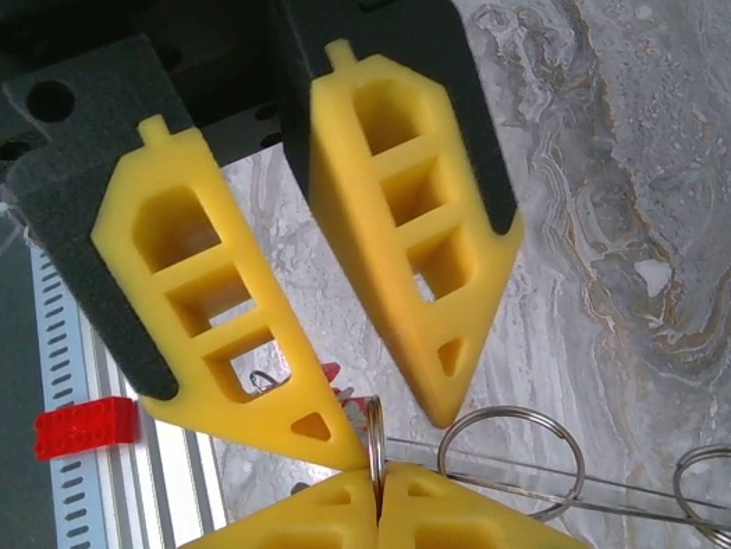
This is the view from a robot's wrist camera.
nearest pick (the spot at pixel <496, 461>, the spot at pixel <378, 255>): the spot at pixel <378, 255>
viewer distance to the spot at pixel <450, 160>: 0.088 m
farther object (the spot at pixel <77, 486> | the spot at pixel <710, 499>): the spot at pixel <77, 486>
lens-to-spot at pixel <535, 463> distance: 0.296 m
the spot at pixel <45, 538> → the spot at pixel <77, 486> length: 0.042 m
